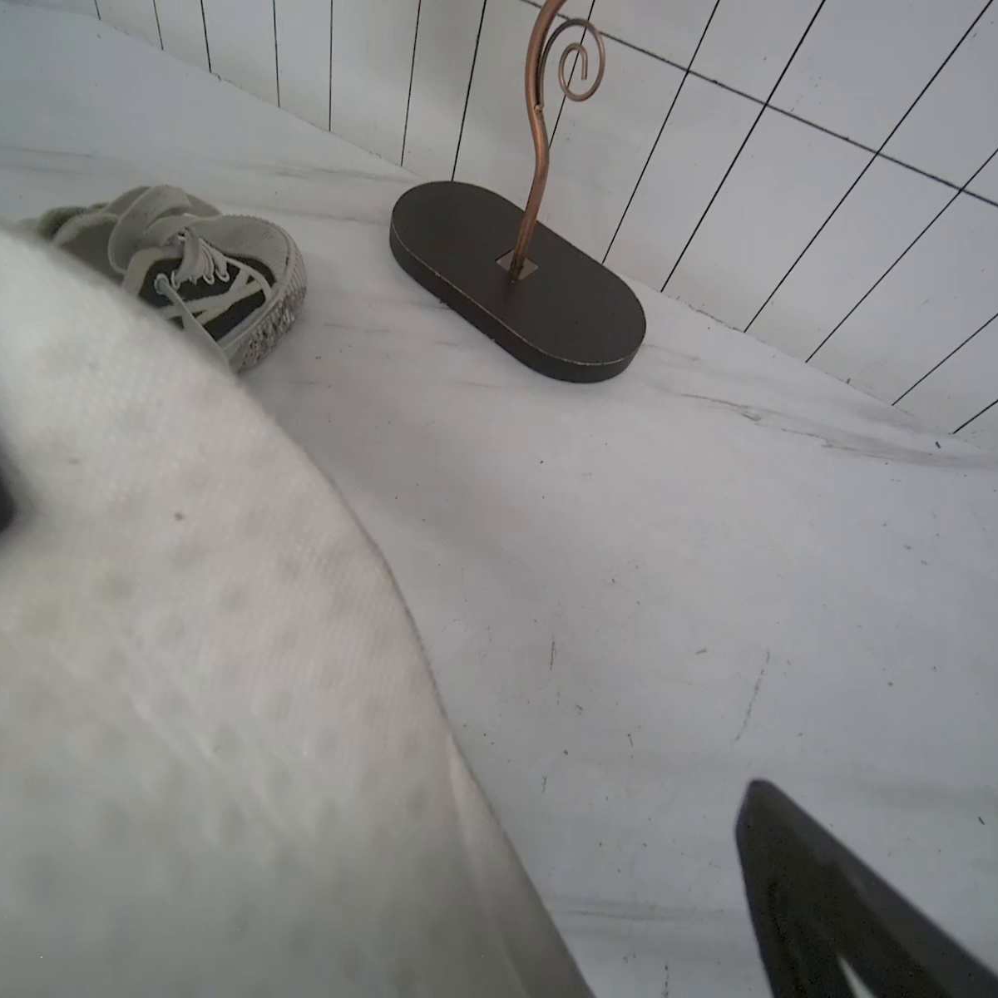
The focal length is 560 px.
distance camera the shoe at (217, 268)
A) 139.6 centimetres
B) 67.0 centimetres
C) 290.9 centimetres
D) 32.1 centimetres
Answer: D) 32.1 centimetres
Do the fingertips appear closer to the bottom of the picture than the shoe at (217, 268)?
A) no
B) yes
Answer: B) yes
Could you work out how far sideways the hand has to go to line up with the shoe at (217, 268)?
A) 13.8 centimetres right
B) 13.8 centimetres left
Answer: B) 13.8 centimetres left
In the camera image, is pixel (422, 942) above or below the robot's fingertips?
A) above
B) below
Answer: B) below
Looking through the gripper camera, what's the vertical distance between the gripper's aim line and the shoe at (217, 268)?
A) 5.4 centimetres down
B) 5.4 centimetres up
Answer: B) 5.4 centimetres up
